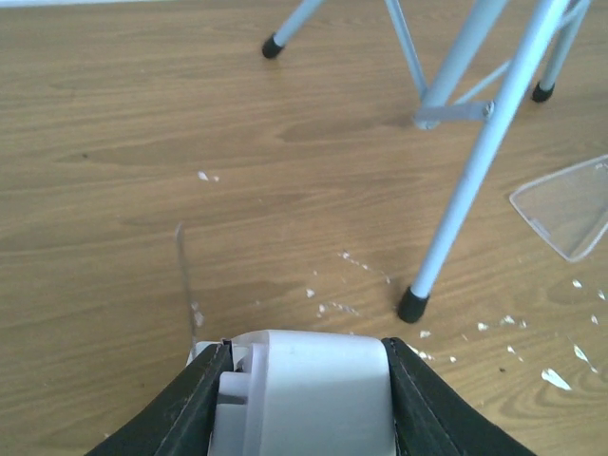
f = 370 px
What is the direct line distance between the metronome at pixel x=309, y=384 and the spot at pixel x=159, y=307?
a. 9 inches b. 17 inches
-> a
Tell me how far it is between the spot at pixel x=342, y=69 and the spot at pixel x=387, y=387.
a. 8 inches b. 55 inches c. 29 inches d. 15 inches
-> d
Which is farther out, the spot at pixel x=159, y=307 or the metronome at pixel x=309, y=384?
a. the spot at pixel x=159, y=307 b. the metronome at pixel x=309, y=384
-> a
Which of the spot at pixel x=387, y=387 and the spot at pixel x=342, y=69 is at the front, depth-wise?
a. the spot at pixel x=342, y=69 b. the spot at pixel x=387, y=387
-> b
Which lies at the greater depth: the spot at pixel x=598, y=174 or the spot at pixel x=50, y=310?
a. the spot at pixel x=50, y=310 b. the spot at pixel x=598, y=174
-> b
